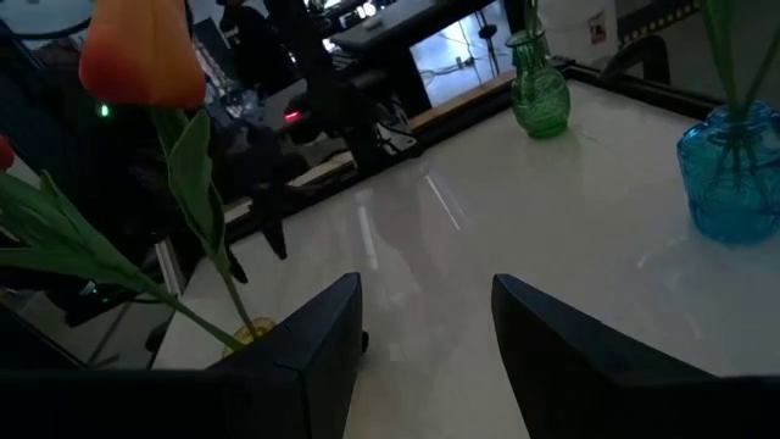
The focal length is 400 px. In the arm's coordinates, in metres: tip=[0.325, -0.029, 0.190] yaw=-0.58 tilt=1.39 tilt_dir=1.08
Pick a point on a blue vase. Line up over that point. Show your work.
Blue vase: pixel (726, 148)
Spot straight below the gripper: below the image
Error right in the image ≈ 0.186 m
Error up in the image ≈ 0.174 m
Image right, in the arm's axes = (cos(yaw), sin(yaw)) = (cos(-0.58), sin(-0.58)) = (0.836, -0.548)
Image up, in the arm's axes = (-sin(yaw), cos(yaw)) = (0.548, 0.836)
Move = error right × image right + error up × image up = 0.186 × (0.836, -0.548) + 0.174 × (0.548, 0.836) = (0.251, 0.044) m
Goal = tip + move = (0.325, -0.029) + (0.251, 0.044) = (0.576, 0.015) m
Distance to move = √(0.251² + 0.044²) = 0.255 m
Already lined up (within 0.02 m)? 0.255 ≥ 0.02, so no
